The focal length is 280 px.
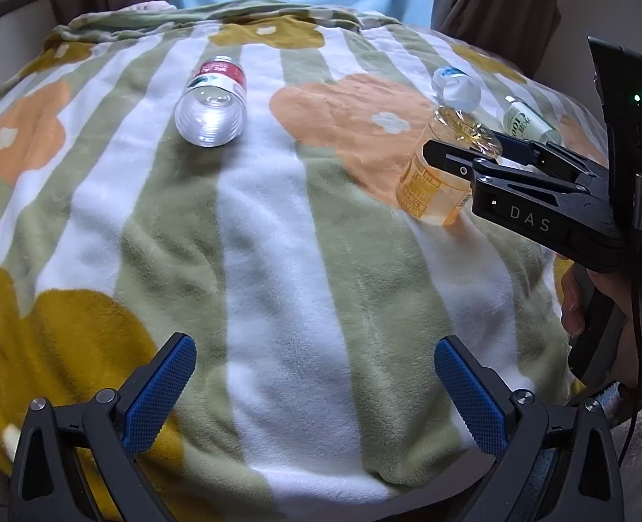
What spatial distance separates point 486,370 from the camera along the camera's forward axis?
81 millimetres

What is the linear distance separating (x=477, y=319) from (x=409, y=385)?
0.220ft

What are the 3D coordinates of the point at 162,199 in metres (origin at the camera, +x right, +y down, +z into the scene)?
(-0.119, -0.046, 0.187)

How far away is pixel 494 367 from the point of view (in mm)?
164

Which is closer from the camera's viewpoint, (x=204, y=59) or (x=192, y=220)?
(x=192, y=220)

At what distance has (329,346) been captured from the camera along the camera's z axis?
0.491 ft

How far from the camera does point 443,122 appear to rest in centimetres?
16.5

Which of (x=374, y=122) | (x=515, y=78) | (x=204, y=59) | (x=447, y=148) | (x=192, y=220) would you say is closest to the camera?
(x=447, y=148)

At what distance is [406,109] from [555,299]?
286mm

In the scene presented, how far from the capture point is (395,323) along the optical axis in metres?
0.16

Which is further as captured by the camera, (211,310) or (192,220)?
(192,220)

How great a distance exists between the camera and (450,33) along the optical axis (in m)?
0.79

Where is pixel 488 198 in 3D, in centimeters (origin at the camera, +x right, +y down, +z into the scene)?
(7.8, -2.9, 11.4)

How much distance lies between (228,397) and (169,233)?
11.1cm

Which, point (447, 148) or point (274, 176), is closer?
point (447, 148)

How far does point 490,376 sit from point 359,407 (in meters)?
0.08

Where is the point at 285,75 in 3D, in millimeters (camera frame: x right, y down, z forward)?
(-49, -263, 341)

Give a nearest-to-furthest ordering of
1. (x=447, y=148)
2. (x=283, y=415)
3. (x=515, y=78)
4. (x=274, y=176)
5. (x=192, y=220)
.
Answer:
(x=283, y=415) → (x=447, y=148) → (x=192, y=220) → (x=274, y=176) → (x=515, y=78)

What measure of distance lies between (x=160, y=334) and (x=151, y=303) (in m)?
0.02

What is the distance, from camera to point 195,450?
0.11 m

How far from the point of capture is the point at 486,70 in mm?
471

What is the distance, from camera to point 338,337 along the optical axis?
6.01 inches

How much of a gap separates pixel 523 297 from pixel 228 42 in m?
0.59
